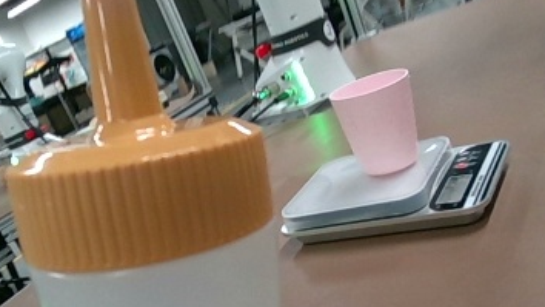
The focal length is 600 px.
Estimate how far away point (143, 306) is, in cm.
10.1
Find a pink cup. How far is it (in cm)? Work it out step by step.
Position in the image: (376, 113)
Edge pixels: (347, 135), (412, 113)
Size in the image = √((412 − 347)² + (135 − 113)²) = 69 px
True size ≈ 6.2 cm
Distance = focal length × true size ÷ size in the image = 600 × 6.2 ÷ 69 = 53.9 cm
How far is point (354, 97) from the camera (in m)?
0.528
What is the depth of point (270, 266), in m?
0.118
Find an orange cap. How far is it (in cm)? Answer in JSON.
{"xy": [160, 190], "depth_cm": 9.7}
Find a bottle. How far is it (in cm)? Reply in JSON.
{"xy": [147, 230], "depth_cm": 9.7}
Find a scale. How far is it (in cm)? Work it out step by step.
Position in the image: (451, 184)
Edge pixels: (289, 200), (502, 175)
Size in the image = √((502 − 289)² + (200 − 175)²) = 214 px
True size ≈ 20.3 cm
Distance = focal length × true size ÷ size in the image = 600 × 20.3 ÷ 214 = 56.9 cm
